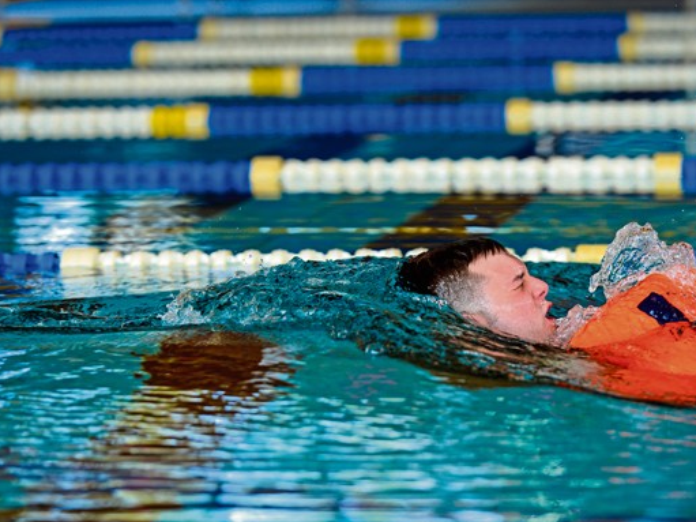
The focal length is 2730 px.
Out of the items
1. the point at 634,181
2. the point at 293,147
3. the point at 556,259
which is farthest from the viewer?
the point at 293,147

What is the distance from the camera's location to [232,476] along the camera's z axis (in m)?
4.37

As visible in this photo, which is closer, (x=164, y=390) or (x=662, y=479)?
(x=662, y=479)

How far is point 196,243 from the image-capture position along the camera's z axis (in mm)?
8494

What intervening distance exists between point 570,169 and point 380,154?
1412 millimetres

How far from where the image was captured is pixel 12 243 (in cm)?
858

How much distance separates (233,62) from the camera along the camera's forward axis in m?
15.4

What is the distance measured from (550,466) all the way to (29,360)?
5.04ft

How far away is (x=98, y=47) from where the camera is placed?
52.3 ft

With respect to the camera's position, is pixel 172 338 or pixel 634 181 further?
pixel 634 181

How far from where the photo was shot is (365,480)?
170 inches

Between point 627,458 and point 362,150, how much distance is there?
6.98 meters

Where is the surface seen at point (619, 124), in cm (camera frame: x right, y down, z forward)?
(116, -58, 1167)

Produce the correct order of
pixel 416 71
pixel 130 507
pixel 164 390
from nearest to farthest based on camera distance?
pixel 130 507
pixel 164 390
pixel 416 71

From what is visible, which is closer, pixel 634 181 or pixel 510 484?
pixel 510 484

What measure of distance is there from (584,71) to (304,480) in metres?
9.38

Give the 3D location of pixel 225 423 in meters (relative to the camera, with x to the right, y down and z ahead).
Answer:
(-0.22, 0.29, 4.83)

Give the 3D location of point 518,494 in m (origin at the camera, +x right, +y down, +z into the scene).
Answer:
(0.26, 0.36, 4.21)

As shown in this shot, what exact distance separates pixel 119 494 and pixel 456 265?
161 cm

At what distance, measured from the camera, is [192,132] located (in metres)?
12.2

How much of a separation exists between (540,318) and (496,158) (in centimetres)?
508

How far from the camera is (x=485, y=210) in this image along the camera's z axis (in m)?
9.15

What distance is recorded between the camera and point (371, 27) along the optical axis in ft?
53.8
